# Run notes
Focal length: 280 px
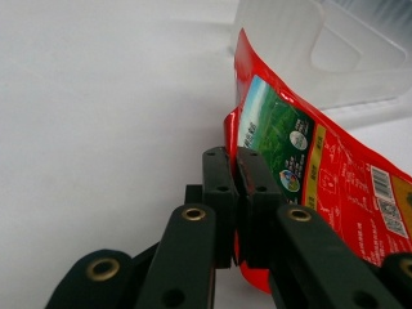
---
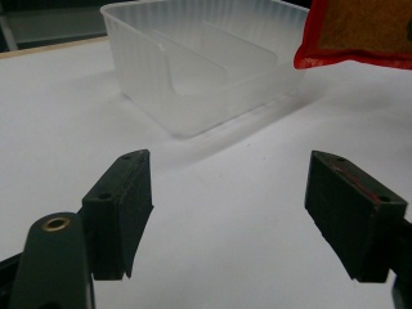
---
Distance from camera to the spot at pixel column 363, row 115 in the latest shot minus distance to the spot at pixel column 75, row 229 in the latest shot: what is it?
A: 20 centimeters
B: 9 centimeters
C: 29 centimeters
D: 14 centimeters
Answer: C
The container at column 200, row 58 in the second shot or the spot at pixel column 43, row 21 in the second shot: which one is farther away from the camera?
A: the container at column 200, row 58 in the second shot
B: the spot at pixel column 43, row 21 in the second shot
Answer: B
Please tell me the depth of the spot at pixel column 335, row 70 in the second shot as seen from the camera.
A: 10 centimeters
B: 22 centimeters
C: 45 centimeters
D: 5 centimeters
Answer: C
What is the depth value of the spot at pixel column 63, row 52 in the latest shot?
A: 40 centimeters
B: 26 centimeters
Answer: A
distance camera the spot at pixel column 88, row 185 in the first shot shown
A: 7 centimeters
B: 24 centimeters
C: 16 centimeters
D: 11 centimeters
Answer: C
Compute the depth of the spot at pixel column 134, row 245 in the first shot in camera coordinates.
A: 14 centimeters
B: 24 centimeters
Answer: A
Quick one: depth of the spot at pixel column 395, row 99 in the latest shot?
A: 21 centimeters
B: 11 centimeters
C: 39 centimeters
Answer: C
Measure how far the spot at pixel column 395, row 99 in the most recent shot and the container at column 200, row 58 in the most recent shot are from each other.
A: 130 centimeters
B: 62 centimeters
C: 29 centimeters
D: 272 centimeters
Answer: C
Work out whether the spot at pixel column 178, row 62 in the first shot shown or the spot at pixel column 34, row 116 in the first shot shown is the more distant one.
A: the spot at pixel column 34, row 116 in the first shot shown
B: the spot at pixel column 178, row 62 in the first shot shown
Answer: B
